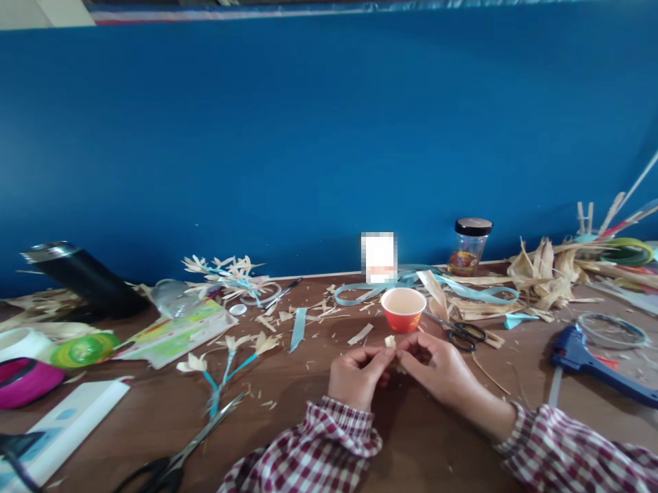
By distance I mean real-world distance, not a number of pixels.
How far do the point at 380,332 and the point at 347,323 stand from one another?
0.217 feet

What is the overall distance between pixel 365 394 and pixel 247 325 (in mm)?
298

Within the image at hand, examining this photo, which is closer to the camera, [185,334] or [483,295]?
[483,295]

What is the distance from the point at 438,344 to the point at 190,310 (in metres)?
0.51

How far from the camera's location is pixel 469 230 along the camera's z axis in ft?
1.30

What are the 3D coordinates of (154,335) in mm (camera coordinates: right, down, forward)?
(-317, 222, 464)

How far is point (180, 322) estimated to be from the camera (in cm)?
48.9

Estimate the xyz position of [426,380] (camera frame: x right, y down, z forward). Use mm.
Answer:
(111, 203, 225)

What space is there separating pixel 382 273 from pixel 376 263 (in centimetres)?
4.3

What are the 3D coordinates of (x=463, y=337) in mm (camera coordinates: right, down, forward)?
(229, 206, 327)

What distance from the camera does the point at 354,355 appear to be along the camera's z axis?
0.28m

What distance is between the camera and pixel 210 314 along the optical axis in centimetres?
49.5

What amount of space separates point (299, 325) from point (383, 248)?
270mm

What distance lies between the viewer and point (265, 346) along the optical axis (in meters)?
0.38

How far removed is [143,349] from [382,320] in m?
0.42

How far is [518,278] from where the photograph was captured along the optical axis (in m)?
0.41

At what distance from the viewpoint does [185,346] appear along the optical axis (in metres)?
0.42

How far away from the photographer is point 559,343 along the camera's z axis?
273mm

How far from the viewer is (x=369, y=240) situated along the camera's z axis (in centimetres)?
47.8
